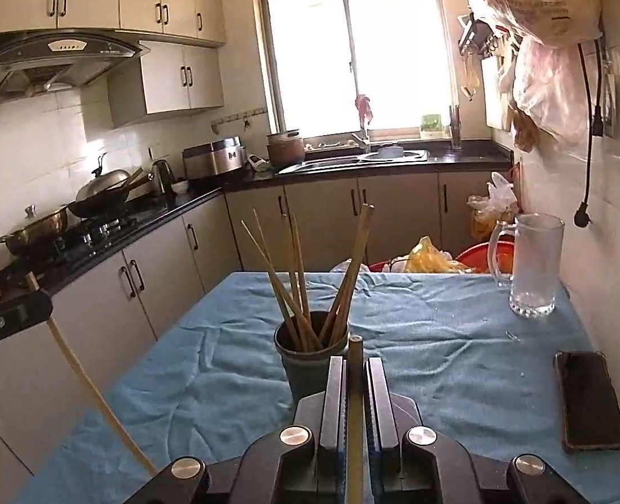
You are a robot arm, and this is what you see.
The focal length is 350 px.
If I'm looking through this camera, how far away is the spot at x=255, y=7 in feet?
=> 6.2
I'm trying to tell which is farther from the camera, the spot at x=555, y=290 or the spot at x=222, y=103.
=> spot at x=222, y=103
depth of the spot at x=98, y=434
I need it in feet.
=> 1.2
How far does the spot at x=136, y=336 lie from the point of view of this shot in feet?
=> 4.0
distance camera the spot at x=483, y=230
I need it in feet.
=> 4.1
